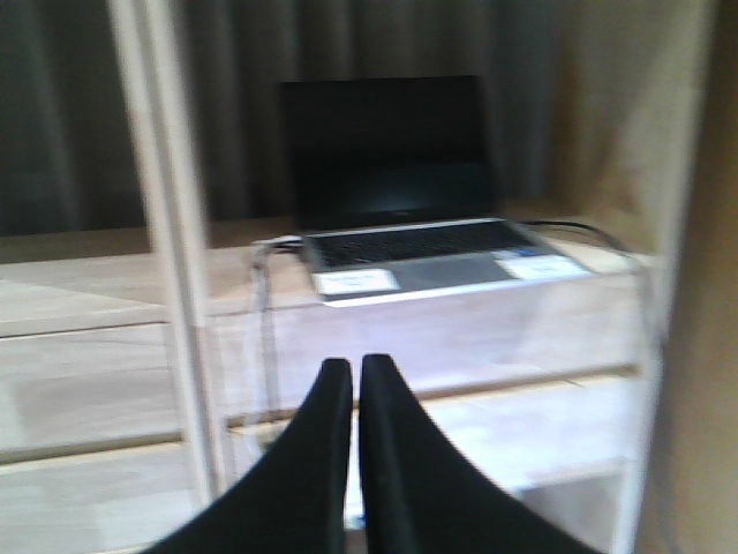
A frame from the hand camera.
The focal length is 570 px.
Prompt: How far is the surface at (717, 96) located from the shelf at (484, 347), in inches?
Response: 17.8 in

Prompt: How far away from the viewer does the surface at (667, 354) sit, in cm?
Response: 90.3 cm

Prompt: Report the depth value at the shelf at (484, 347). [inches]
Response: 27.7 in

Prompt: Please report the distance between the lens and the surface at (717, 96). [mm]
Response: 753 mm

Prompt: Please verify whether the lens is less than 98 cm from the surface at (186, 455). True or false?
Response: true

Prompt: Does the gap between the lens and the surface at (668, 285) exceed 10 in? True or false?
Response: true

